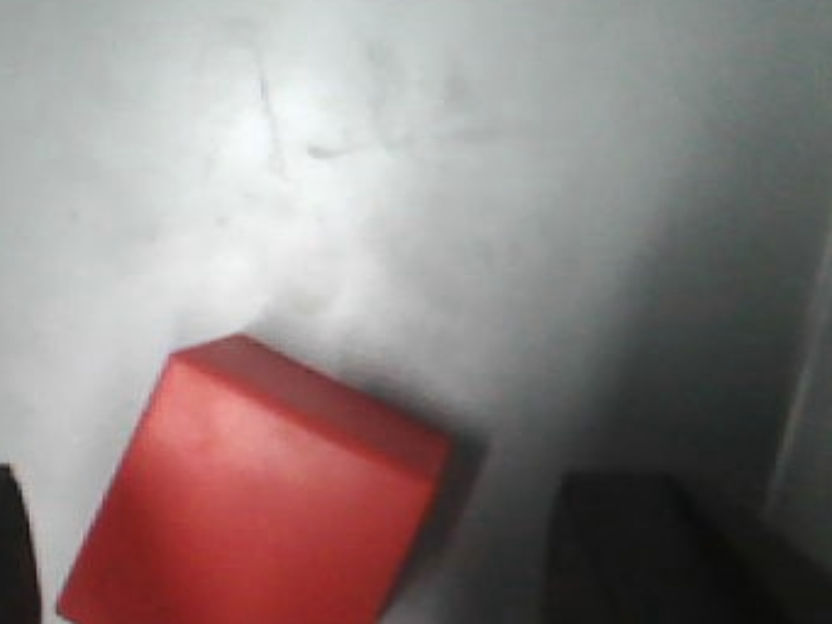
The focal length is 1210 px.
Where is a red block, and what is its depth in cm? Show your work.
Location: (272, 493)
Edge pixels: (121, 468), (386, 597)
Apparent size = √((386 - 121)² + (597 - 468)²) = 295 px
Actual size ≈ 3.3 cm
Depth = focal length × actual size / apparent size = 1210 × 3.3 / 295 = 13.5 cm
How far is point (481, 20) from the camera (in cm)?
16.8
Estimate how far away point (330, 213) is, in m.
0.172
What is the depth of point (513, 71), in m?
0.168
